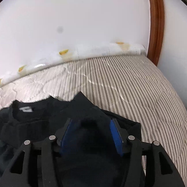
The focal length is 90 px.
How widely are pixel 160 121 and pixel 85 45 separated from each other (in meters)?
0.386

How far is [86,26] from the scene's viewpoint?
29.0 centimetres

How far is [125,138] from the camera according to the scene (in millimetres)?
73

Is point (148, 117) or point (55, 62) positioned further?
point (55, 62)

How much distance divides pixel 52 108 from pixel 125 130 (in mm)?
169

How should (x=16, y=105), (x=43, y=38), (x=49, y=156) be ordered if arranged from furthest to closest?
(x=43, y=38), (x=16, y=105), (x=49, y=156)

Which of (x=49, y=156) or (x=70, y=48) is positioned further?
(x=70, y=48)

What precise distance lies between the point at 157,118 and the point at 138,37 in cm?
38.2

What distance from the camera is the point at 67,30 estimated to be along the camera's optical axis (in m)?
0.292

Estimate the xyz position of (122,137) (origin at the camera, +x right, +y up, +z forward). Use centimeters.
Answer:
(2.8, -4.2, 7.4)

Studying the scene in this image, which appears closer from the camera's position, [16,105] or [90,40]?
[16,105]

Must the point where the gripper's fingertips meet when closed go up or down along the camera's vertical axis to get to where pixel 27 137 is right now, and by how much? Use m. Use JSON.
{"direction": "down", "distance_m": 0.048}

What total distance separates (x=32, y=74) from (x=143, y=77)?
452 millimetres

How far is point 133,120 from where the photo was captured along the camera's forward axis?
162mm

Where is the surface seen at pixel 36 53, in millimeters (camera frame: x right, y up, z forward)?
(-272, 199, 331)

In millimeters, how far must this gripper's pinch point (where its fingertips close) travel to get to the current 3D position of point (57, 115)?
90

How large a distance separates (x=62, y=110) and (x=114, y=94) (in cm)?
12.7

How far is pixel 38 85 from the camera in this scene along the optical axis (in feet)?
0.896

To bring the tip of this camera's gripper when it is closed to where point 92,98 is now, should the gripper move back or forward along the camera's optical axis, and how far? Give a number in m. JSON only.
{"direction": "forward", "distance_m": 0.083}

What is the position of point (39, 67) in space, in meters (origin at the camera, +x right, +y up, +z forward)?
(-0.235, 0.120, 0.325)

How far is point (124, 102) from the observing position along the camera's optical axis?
0.631 ft

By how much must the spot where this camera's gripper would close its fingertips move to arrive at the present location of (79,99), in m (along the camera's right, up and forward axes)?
(-0.029, 0.029, 0.067)

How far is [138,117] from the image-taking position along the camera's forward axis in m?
0.166

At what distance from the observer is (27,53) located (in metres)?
0.315

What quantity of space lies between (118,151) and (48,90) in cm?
25.2

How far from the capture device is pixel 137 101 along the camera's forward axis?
0.623ft

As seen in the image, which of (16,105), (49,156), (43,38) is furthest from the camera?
(43,38)
